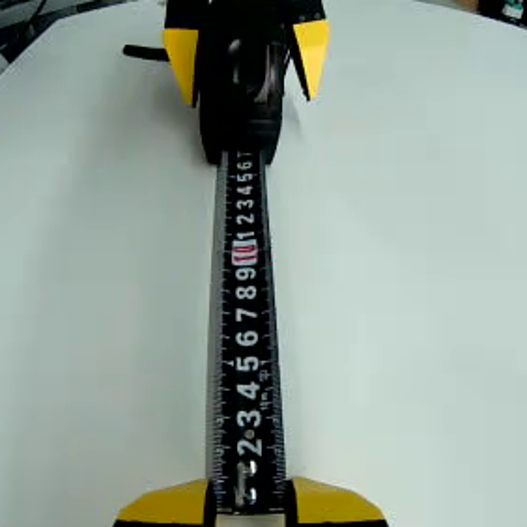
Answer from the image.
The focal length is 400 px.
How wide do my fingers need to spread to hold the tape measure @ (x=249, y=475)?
~0.02 meters
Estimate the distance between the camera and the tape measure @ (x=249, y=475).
~0.11 meters
